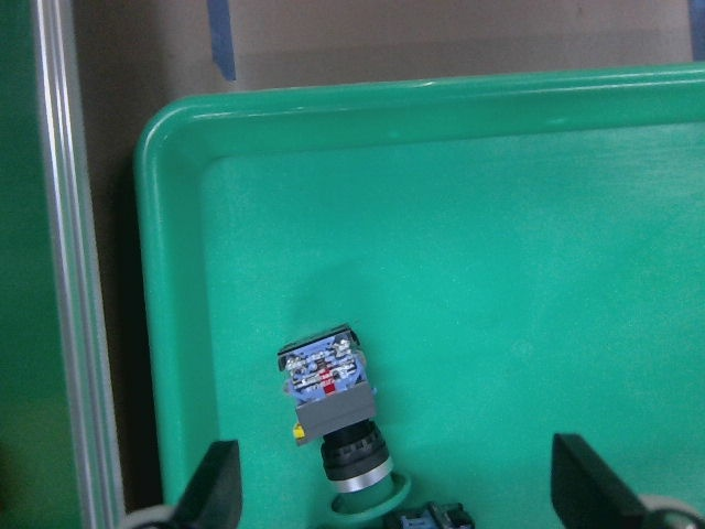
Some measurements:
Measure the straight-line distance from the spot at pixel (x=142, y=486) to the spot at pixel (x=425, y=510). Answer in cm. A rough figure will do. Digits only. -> 13
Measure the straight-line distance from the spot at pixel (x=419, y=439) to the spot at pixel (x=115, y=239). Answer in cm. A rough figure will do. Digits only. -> 17
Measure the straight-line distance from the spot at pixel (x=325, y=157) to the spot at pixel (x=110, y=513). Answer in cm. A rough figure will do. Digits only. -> 17
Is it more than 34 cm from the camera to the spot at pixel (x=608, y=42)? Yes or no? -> no
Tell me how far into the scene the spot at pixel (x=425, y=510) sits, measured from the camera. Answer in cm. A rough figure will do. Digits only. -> 24
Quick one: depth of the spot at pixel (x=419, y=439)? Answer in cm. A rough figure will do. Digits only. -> 25
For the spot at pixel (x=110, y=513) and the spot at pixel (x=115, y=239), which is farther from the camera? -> spot at pixel (x=115, y=239)
